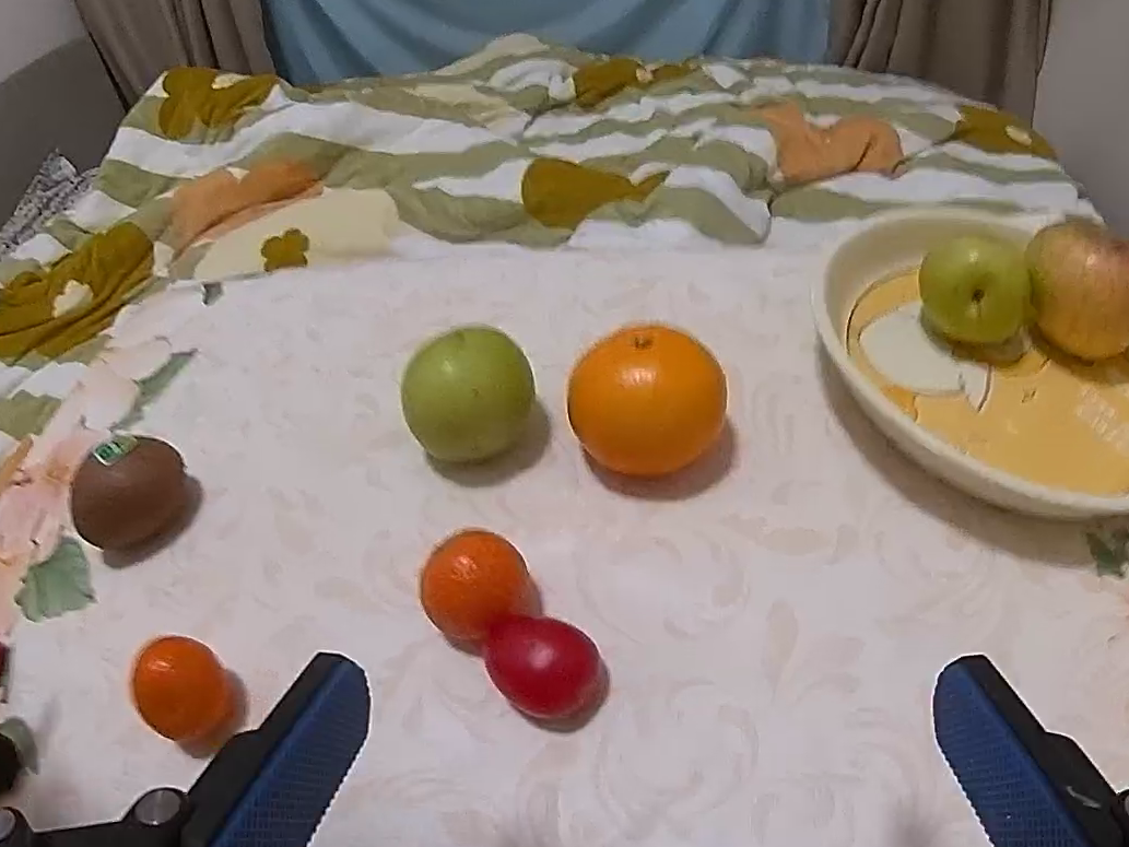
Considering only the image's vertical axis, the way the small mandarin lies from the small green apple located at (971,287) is down.
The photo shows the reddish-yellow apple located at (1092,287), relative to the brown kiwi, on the right.
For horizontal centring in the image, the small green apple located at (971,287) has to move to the left.
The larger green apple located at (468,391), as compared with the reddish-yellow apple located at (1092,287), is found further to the left in the image.
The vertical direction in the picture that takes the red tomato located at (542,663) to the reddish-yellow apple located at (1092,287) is up.
